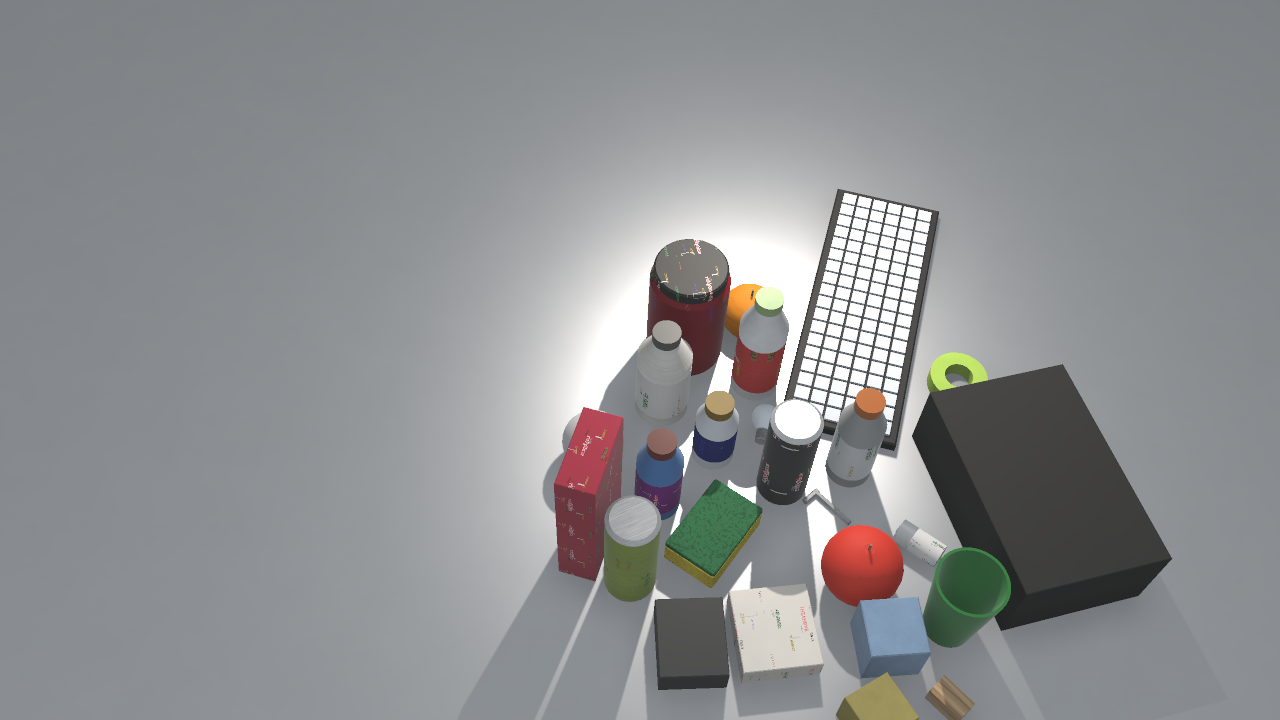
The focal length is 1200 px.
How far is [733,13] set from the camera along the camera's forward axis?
173.1cm

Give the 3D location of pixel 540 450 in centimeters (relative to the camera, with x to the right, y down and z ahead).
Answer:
(-10.8, 9.9, 130.5)

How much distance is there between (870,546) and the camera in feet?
3.800

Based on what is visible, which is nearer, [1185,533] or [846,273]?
[1185,533]

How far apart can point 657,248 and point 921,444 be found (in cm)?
40.3

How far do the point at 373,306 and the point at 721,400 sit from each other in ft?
1.471

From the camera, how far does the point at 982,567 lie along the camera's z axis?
3.778 ft

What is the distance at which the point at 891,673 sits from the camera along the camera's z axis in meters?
1.164

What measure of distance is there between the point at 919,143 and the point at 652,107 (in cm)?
35.9

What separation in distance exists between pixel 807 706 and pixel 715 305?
0.415 m

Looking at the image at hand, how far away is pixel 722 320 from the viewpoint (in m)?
1.308

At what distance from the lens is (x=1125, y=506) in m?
1.186

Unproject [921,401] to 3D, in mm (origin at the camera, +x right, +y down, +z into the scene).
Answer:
(319, 47, 1357)

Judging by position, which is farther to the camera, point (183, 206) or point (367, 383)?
point (183, 206)

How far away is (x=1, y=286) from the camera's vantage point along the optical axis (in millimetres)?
1410

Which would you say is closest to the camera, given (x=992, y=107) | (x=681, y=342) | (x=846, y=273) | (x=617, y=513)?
(x=617, y=513)

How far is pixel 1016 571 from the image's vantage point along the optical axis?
3.746 ft
